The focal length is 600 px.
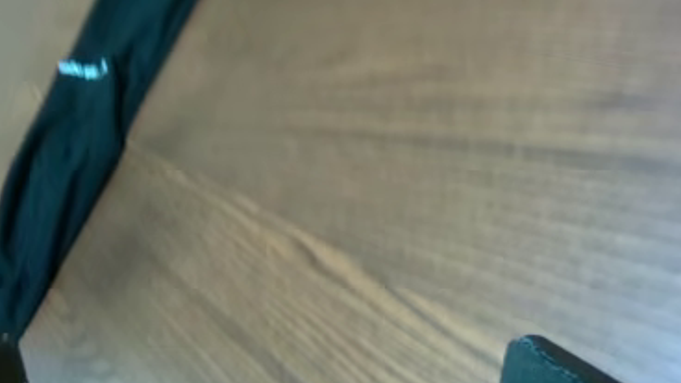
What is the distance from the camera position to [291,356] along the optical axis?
13.75 inches

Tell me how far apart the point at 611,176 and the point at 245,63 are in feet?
0.971

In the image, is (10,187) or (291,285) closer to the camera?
(291,285)

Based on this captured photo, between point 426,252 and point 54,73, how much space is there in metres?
0.644

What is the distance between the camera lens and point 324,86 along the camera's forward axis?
0.407 metres

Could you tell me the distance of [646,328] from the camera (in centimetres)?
24.7

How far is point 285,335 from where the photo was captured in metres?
0.357

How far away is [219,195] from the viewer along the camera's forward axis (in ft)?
1.446

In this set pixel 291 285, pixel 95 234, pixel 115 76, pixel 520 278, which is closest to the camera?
pixel 520 278

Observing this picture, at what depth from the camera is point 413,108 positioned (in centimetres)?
35.4

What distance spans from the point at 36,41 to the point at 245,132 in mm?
596

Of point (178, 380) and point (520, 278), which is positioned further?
point (178, 380)

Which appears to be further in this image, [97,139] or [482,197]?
[97,139]

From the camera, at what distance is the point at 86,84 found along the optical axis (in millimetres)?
638

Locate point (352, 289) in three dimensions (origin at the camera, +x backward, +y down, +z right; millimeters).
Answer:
(-338, 53, 6)

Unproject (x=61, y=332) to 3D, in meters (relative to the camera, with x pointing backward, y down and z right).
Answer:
(-0.519, 0.127, -0.249)

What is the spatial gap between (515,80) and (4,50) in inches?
31.27

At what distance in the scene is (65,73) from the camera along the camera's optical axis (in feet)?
2.264

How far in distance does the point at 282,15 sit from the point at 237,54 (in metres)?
0.051

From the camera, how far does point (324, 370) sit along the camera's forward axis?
1.090 ft

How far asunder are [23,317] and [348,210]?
15.85 inches

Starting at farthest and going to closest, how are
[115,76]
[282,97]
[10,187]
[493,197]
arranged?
[10,187], [115,76], [282,97], [493,197]

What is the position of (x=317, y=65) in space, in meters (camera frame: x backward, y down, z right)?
(-0.419, -0.089, -0.017)
